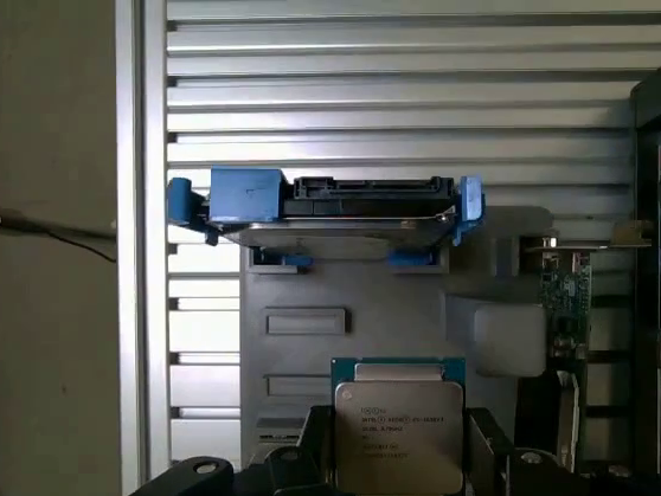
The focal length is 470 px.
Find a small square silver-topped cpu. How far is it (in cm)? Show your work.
Pixel: (398, 437)
Opposite edges: (398, 381), (398, 494)
Span in the image = 494 - 381 = 113 px
True span ≈ 3.5 cm
Distance from the camera = focal length × true span / span in the image = 470 × 3.5 / 113 = 14.6 cm
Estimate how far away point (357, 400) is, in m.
0.147
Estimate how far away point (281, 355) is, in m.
0.322
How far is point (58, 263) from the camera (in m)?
1.185
